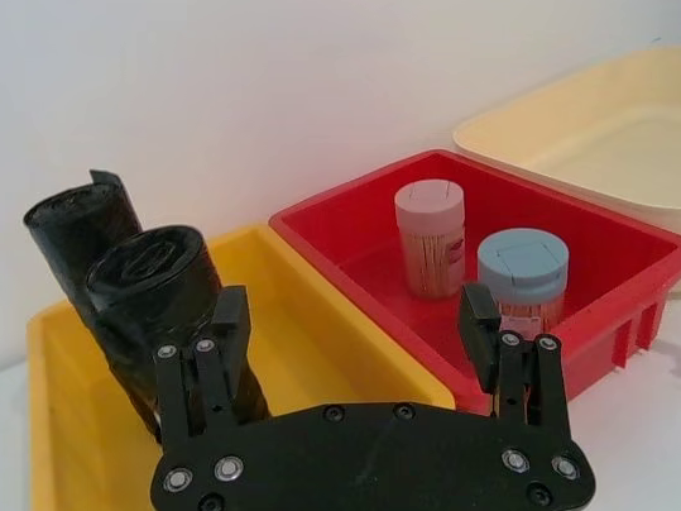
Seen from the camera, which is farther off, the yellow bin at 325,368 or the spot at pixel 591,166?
The spot at pixel 591,166.
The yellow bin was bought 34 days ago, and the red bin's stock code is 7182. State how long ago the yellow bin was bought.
34 days ago
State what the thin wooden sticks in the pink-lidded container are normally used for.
picking food from between teeth
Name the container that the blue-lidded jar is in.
the red bin
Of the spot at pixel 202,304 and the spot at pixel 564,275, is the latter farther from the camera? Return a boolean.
True
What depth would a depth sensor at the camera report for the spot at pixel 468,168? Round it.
45 cm.
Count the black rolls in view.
There are two black rolls.
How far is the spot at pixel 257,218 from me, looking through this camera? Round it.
46 cm.
